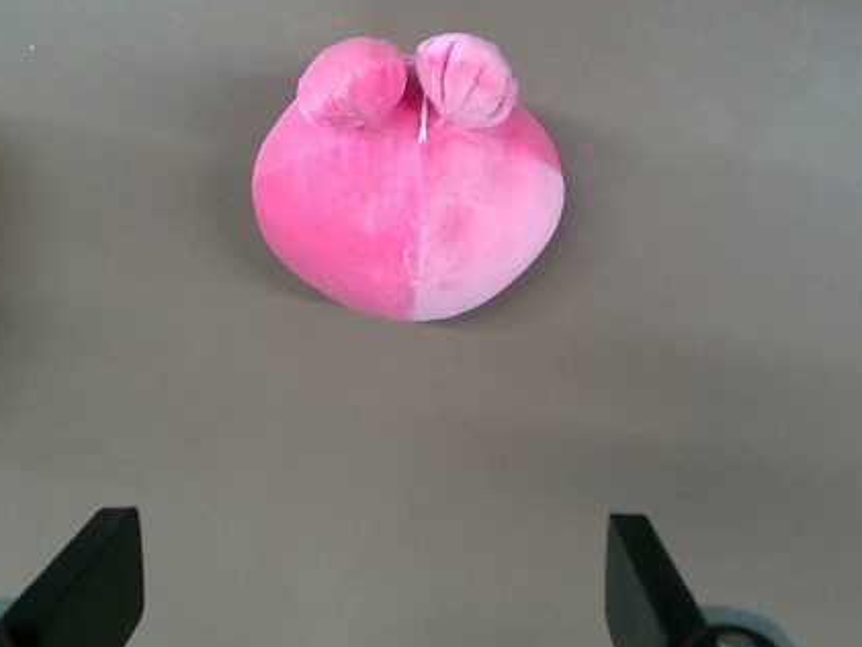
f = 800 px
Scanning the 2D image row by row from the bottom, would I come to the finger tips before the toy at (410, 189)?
Yes
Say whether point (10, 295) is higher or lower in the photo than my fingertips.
Higher
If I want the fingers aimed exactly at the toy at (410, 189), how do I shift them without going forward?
Right: 0.0 in, up: 2.3 in
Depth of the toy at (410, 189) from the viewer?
16.7 in
